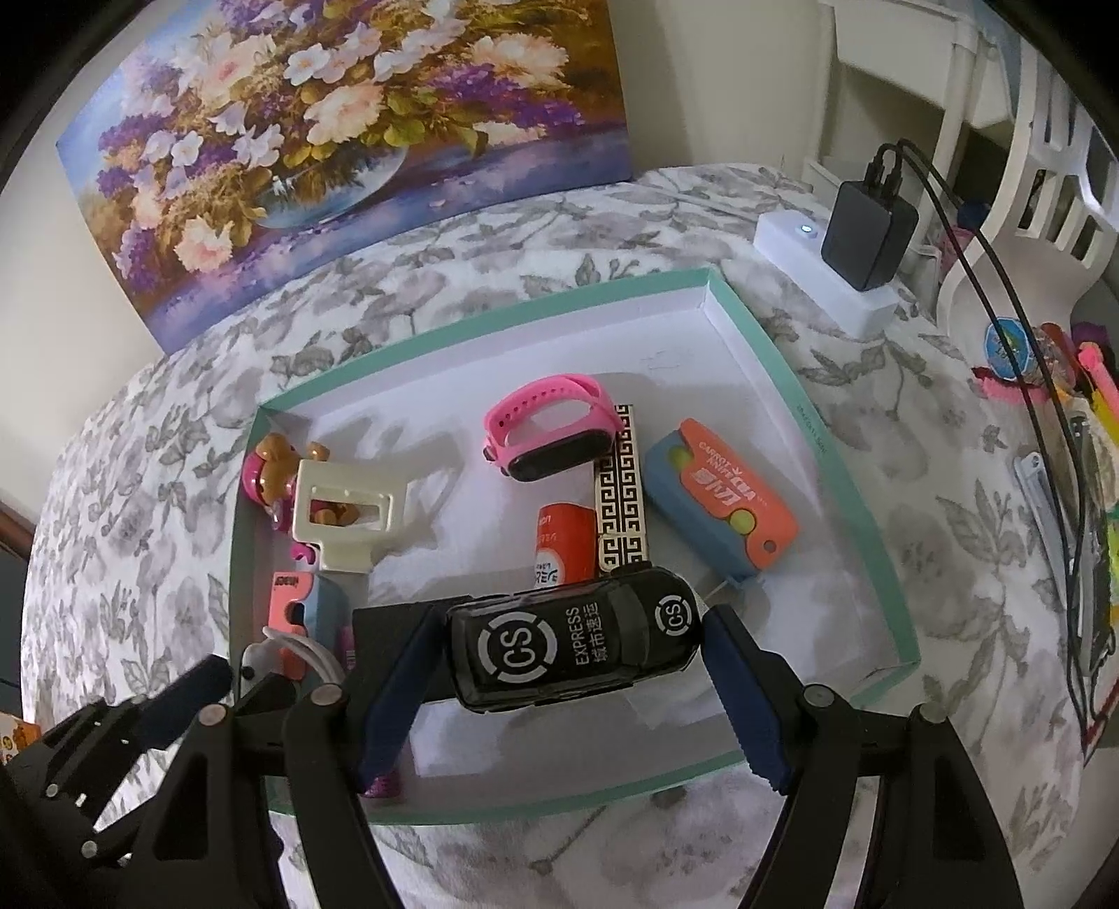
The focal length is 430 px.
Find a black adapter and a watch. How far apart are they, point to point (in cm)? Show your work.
Black adapter: at (872, 225), depth ≈ 16.4 cm
Watch: at (585, 440), depth ≈ 17.4 cm
Offset in the image plane ≈ 21.4 cm
Depth offset = 17.4 - 16.4 = 1.0 cm
Distance = sqrt(offset in the image plane^2 + depth offset^2) = sqrt(21.4^2 + 1.0^2) = 21.4 cm
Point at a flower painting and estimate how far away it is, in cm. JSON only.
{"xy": [254, 200], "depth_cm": 26.0}
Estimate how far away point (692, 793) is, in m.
0.137
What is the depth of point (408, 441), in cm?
22.2
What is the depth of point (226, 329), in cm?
33.3
